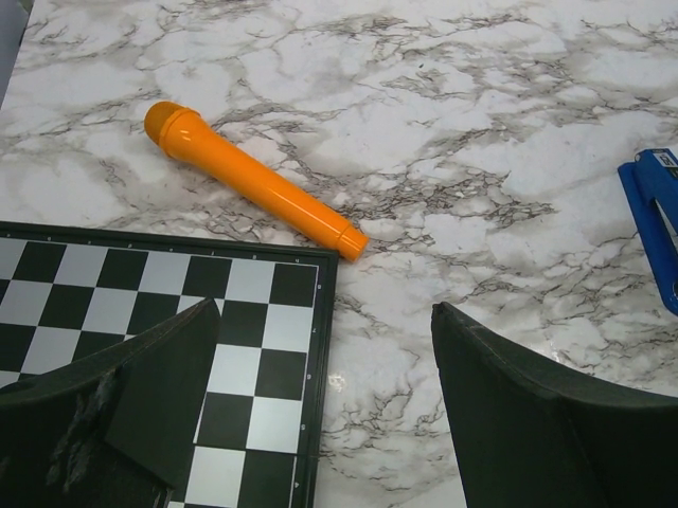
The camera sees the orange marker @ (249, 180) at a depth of 360 mm.
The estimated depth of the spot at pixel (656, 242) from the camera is 364 mm.
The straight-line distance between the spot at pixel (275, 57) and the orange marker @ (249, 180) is 181 mm.
